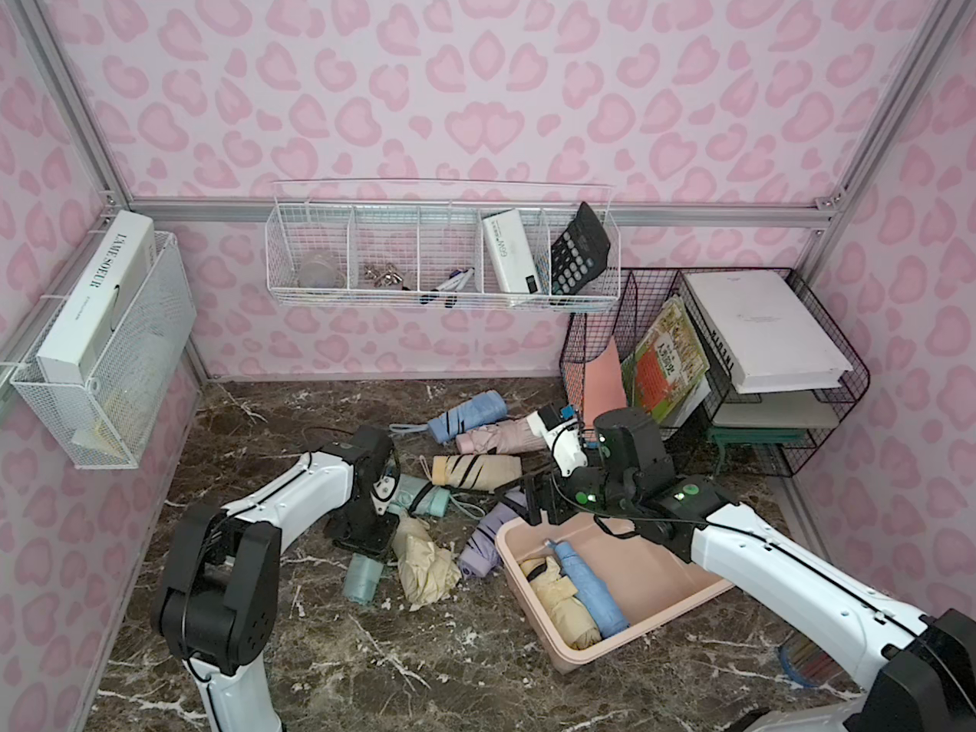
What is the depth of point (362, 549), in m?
0.839
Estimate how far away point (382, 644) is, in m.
0.874
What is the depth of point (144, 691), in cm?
83.3
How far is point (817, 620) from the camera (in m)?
0.472
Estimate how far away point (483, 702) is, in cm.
82.1
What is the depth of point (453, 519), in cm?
101.1
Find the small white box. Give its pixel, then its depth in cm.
(509, 242), 92.9 cm
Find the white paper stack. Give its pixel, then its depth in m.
(769, 339), 0.950 m
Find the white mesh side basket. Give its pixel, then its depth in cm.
(93, 383), 69.7 cm
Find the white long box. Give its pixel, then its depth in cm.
(69, 352), 66.4 cm
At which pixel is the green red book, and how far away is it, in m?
(670, 361), 1.031 m
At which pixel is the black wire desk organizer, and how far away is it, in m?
(757, 358), 0.915 m
